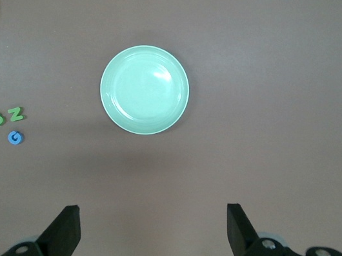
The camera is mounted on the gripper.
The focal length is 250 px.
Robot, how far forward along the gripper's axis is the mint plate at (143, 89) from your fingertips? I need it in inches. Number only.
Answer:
16.7
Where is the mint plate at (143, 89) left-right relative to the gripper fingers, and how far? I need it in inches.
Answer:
left 1.7
